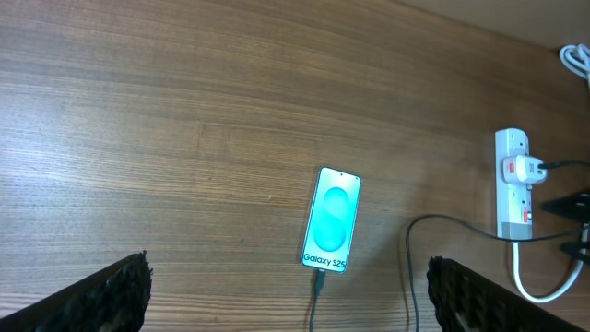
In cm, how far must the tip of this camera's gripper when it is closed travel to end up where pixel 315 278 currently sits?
35.6

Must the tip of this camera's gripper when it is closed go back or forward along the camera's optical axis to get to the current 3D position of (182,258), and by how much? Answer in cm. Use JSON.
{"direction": "forward", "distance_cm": 28.5}

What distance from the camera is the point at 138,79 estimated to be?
39.6 cm

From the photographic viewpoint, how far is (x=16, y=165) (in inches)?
13.51

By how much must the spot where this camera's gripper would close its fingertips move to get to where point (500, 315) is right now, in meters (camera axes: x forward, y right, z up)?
(-0.027, 0.048, -0.001)

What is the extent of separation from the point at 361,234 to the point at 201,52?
0.36 meters

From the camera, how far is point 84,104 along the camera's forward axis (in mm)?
373

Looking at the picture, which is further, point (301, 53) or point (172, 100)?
point (301, 53)

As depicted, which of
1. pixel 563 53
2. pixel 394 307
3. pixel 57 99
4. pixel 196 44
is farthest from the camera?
pixel 563 53

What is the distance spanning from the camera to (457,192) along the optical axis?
525 mm

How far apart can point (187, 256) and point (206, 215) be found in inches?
2.23

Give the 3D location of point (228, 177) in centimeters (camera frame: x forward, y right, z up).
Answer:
(41.2, -9.3, -1.5)

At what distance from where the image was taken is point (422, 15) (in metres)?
0.56

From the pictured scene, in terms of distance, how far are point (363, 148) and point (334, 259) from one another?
7.02 inches

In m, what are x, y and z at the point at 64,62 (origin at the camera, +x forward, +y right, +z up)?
(0.374, -0.292, 0.132)

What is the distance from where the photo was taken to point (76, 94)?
0.37 meters

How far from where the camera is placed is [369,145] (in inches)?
19.11

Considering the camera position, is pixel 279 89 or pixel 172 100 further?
pixel 279 89

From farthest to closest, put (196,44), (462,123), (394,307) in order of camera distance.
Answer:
1. (462,123)
2. (394,307)
3. (196,44)

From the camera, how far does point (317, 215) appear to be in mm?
436

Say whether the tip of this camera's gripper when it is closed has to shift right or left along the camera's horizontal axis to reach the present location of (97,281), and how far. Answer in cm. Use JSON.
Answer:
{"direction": "left", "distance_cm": 4.7}

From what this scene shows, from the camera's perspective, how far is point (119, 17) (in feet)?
1.31

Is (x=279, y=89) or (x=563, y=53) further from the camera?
(x=563, y=53)

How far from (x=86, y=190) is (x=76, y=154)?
4.6 cm

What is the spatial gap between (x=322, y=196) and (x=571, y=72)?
0.68m

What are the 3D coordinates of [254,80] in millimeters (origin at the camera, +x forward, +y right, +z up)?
(444, -61, 128)

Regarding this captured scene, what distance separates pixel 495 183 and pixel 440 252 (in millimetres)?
182
